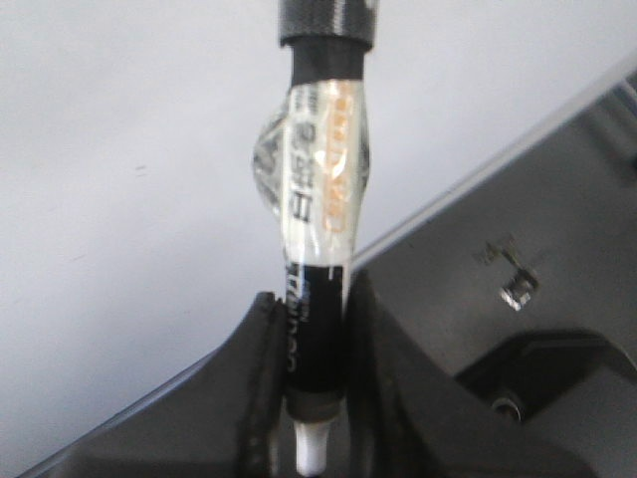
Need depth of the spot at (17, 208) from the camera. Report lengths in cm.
The spot at (17, 208) appears at a camera distance of 27.0 cm.
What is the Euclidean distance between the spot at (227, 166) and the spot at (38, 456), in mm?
distance from the spot at (227, 166) to the spot at (38, 456) is roughly 292 mm
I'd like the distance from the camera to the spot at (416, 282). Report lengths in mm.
The depth of the spot at (416, 282) is 1080 mm.
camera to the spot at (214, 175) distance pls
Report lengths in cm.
The z-distance from the camera to the spot at (214, 175) is 31.5 cm.
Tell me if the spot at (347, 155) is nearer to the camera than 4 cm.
no
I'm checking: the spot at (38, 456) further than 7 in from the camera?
yes
